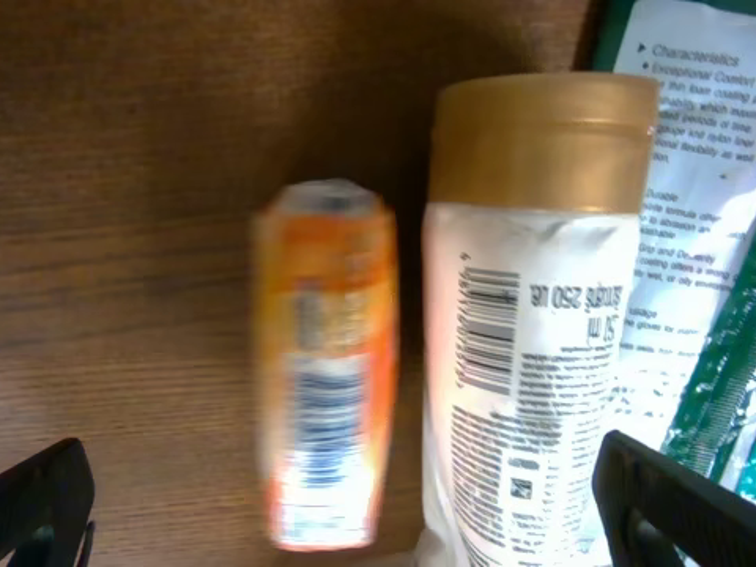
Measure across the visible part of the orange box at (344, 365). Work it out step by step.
Real size ~ 2.8 cm
Edges: (255, 365), (396, 365)
Size in the image = 396 - 255 = 141 px
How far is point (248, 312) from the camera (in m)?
0.15
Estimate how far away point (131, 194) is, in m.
0.14
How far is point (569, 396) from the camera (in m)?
0.10
